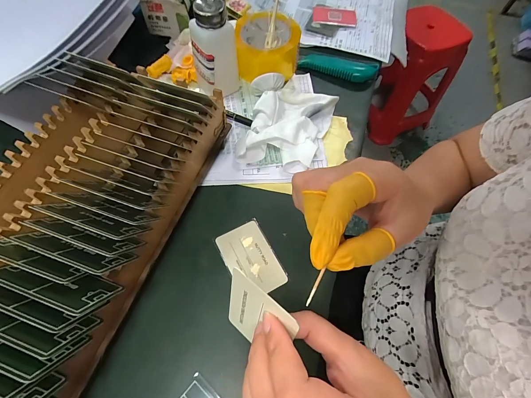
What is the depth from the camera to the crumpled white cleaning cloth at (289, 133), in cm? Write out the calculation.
Opposite edges: (253, 110), (330, 124)
Physical size parallel to the image plane ≈ 11.4 cm
Size in pixels = √((330 − 253)² + (124 − 110)²) = 78 px
Focal length ≈ 280 px
Distance from the camera = focal length × physical size ÷ size in pixels = 280 × 11.4 ÷ 78 = 40.9 cm
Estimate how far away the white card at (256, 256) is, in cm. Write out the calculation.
Opposite edges: (233, 229), (268, 293)
Physical size parallel to the image plane ≈ 8.5 cm
Size in pixels = √((268 − 233)² + (293 − 229)²) = 73 px
Distance from the camera = focal length × physical size ÷ size in pixels = 280 × 8.5 ÷ 73 = 32.6 cm
